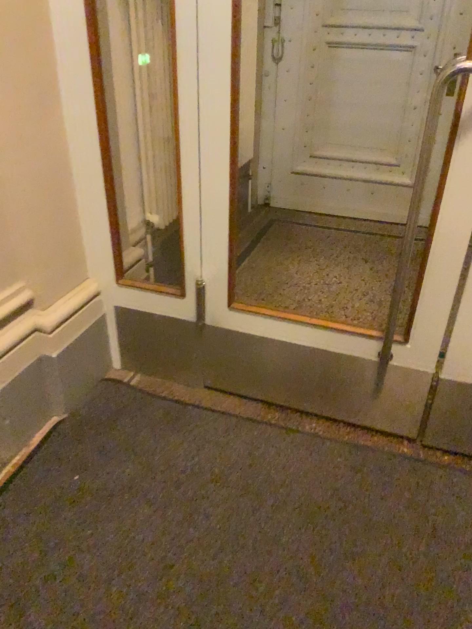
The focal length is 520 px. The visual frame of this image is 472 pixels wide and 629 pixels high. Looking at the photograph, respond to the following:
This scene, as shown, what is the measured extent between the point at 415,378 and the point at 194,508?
835 millimetres

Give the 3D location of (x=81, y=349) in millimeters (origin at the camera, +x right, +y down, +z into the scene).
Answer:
(-592, 159, 2012)

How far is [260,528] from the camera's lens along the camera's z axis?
1.58 meters

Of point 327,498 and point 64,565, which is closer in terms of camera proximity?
point 64,565

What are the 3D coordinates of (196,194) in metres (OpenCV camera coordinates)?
(-0.12, -0.37, 1.70)

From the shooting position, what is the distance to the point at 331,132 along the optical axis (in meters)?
3.70

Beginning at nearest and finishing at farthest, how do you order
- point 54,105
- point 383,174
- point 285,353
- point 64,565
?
point 64,565 → point 54,105 → point 285,353 → point 383,174

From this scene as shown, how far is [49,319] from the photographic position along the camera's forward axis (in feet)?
6.01

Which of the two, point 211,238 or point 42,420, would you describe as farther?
point 42,420

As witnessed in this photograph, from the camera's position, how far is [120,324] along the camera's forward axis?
2.11 metres

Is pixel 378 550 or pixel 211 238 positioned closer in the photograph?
pixel 378 550

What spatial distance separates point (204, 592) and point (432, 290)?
1.07m

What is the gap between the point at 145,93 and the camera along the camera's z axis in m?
2.28

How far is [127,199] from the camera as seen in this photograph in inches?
95.7

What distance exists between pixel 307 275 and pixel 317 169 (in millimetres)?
1121

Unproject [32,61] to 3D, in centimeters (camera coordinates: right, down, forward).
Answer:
(-60, -73, 155)

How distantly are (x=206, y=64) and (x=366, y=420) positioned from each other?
4.28 ft

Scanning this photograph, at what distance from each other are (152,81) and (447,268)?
4.96 ft

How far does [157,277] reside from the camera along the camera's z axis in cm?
281

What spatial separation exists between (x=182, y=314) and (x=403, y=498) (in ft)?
3.24

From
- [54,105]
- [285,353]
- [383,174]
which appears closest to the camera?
[54,105]

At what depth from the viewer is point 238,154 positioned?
3701mm

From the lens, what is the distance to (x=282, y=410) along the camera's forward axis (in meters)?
2.00
